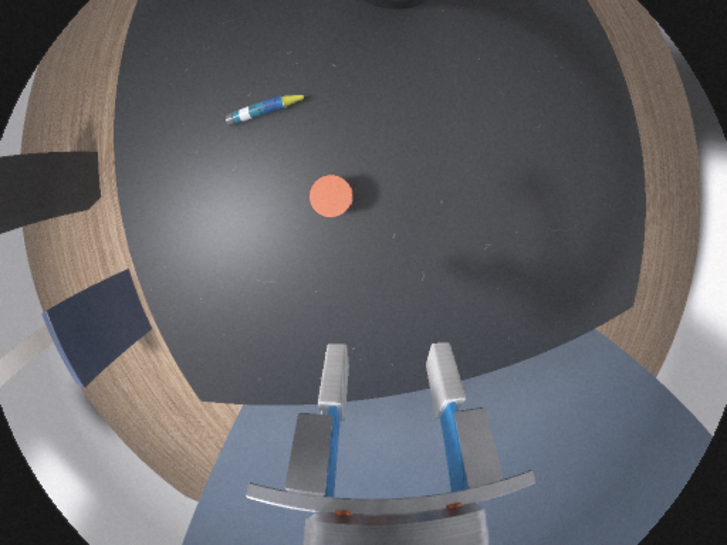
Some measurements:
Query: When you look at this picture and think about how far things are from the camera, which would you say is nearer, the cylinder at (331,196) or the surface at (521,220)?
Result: The cylinder at (331,196)
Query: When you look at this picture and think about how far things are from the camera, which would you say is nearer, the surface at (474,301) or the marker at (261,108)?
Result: The marker at (261,108)
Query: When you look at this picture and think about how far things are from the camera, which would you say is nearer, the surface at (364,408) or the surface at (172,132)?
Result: The surface at (172,132)
